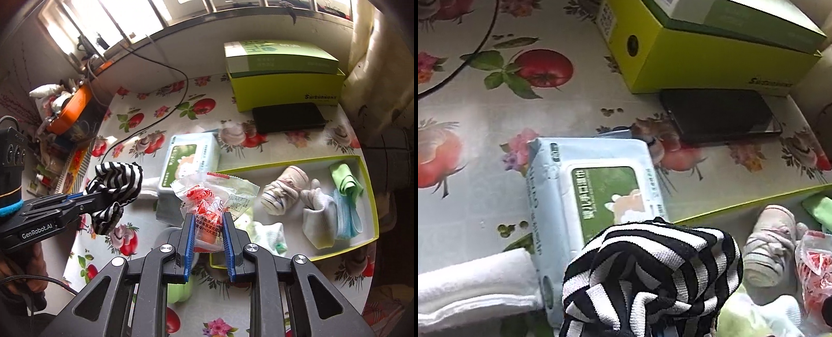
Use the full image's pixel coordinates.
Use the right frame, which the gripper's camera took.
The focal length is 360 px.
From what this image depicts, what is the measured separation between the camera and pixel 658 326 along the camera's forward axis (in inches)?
4.02

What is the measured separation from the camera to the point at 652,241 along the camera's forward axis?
111mm

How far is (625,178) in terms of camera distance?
0.845 feet

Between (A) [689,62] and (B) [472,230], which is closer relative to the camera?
(B) [472,230]

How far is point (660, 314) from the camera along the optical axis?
104mm

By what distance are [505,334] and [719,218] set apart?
209 mm

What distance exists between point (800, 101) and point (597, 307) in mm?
540

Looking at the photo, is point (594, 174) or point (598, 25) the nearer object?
point (594, 174)

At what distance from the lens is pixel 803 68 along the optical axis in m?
0.456

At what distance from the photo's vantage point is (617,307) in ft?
0.328

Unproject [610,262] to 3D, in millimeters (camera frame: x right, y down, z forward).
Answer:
(-5, 29, 107)

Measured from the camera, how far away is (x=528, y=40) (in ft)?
1.343

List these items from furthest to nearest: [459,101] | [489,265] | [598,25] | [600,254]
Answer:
1. [598,25]
2. [459,101]
3. [489,265]
4. [600,254]

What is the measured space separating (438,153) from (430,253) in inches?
3.75

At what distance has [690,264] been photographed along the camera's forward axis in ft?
0.375

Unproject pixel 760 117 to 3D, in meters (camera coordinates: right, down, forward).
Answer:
(0.177, -0.073, 0.444)

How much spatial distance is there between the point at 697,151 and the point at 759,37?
157 mm
